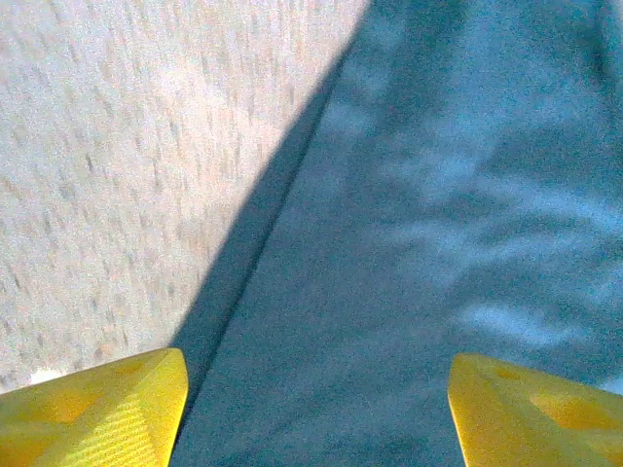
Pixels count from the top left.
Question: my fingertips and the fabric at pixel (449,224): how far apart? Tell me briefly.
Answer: Roughly 13.0 cm.

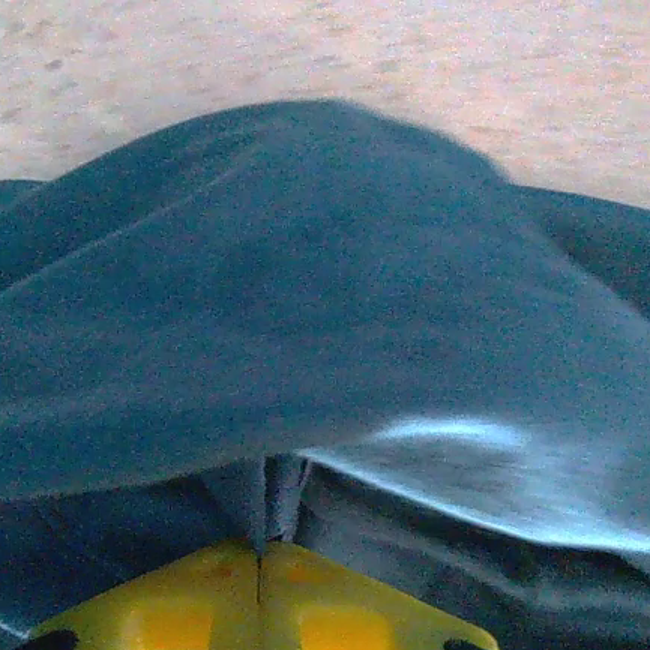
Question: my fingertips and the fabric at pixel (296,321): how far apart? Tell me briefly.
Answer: Roughly 5.9 cm.

